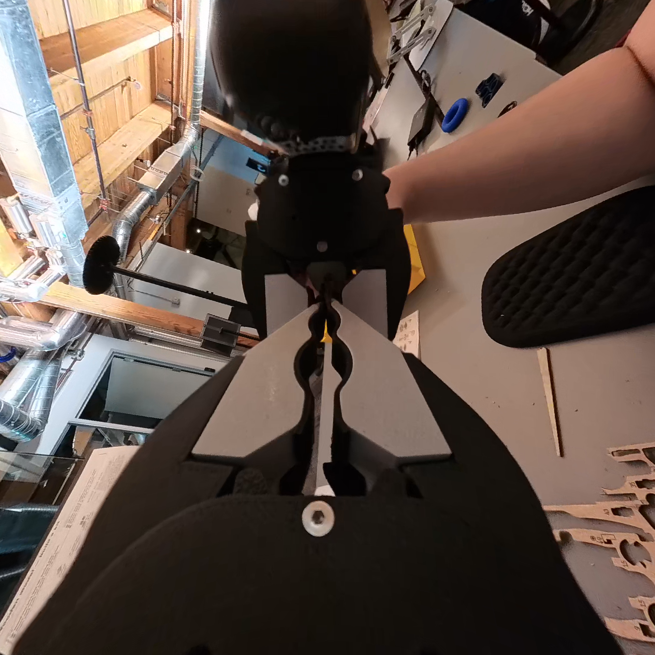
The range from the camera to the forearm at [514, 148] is 220 millimetres.
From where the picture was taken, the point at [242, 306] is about 2122 millimetres away.
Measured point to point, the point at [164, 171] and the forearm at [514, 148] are 5656 millimetres apart.
